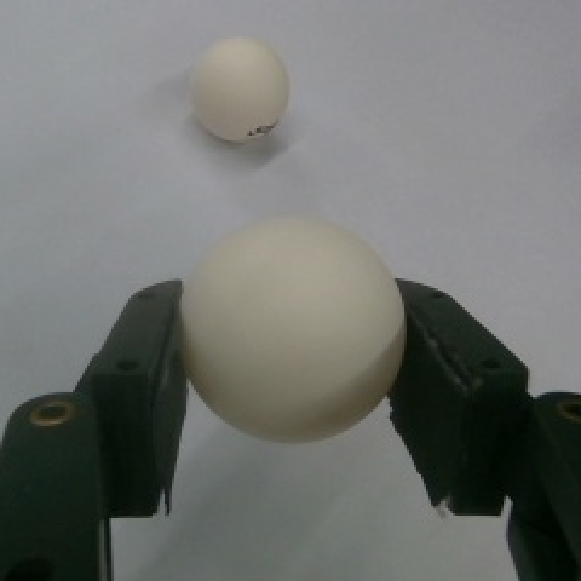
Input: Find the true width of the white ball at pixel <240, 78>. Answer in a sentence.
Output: Edge to edge, the white ball at pixel <240, 78> spans 1.5 inches.
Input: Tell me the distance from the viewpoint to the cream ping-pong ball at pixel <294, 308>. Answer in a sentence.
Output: The photo places the cream ping-pong ball at pixel <294, 308> at a depth of 2.6 inches.
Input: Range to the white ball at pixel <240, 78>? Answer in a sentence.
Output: From the lens, the white ball at pixel <240, 78> is about 7.7 inches away.
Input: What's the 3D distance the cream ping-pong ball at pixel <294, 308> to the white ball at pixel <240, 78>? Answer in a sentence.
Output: The cream ping-pong ball at pixel <294, 308> and the white ball at pixel <240, 78> sit about 6.0 inches from each other.
